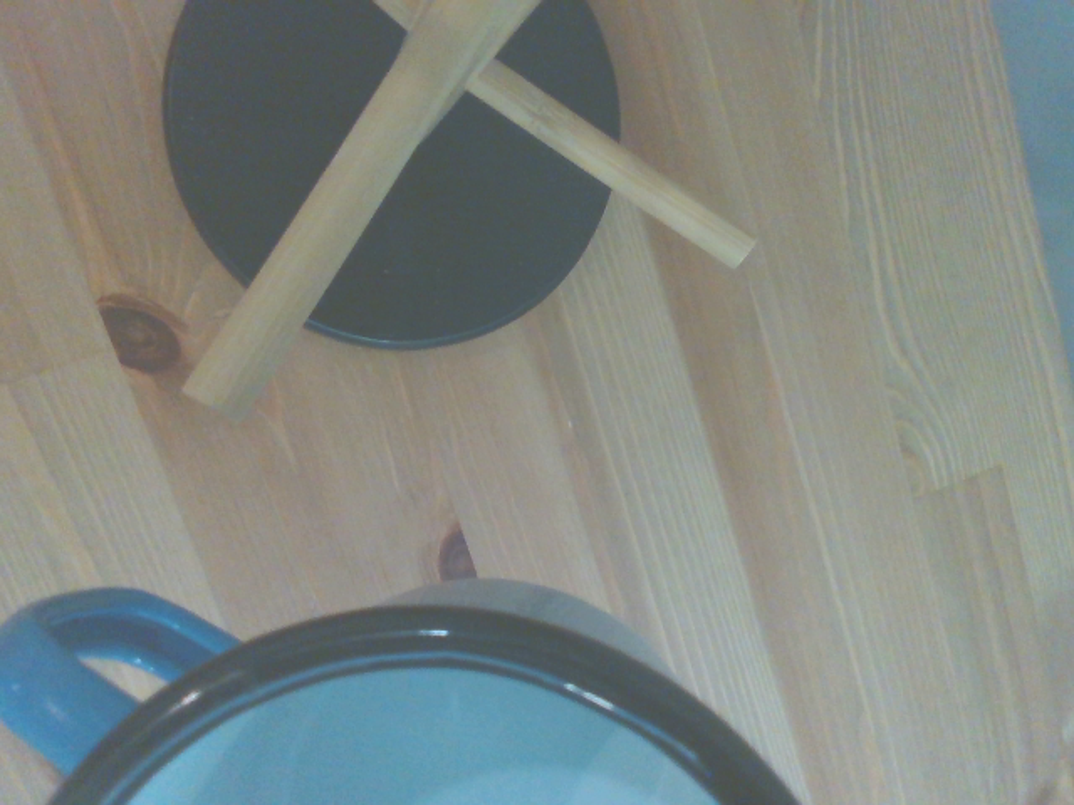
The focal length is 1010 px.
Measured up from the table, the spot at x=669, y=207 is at 14.2 cm.
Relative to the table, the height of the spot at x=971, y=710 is 0.0 cm.
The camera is 37.8 cm above the table.
